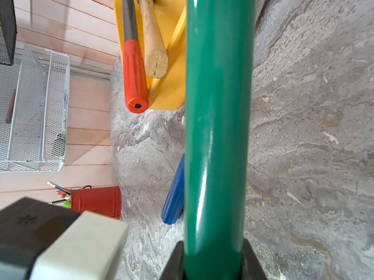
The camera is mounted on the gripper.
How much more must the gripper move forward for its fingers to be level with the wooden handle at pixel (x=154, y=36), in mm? 176 mm
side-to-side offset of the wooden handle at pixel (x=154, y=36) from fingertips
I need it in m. Left 0.065 m
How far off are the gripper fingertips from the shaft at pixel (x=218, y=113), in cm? 6.6 cm
